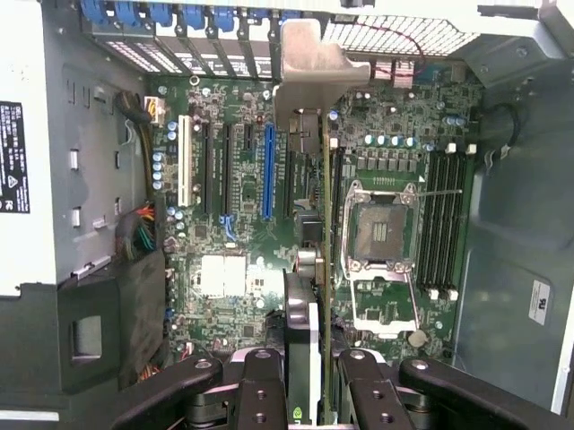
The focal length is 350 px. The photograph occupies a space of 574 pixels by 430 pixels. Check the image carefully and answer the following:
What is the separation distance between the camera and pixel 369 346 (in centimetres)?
38.0

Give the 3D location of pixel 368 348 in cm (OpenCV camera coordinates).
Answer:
(8.9, 14.0, 38.1)

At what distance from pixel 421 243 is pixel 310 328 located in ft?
0.894

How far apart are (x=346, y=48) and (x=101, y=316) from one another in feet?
0.922

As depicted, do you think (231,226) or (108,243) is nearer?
(108,243)

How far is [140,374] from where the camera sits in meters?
0.302

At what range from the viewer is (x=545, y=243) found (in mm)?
250

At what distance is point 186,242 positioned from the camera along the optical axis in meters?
0.360

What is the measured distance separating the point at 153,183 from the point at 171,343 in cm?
17.3

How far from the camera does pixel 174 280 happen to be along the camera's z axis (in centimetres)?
36.7

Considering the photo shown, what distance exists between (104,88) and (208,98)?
0.100 m

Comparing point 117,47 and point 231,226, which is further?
point 231,226

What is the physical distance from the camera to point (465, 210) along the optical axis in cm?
36.0

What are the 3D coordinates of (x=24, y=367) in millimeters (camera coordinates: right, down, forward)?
(-168, 95, 224)

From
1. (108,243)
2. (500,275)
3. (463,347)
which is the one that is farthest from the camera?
(463,347)

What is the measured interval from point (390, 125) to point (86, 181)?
27.1 centimetres

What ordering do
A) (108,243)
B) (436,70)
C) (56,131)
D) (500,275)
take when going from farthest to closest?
(436,70), (500,275), (108,243), (56,131)

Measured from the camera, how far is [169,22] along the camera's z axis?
0.222 meters

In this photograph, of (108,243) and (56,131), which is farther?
(108,243)

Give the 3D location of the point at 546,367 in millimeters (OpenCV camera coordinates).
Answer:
(179, 102, 240)

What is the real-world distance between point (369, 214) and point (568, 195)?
0.163 m

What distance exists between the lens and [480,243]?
34.0 centimetres

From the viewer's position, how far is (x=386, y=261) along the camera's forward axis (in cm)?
36.5
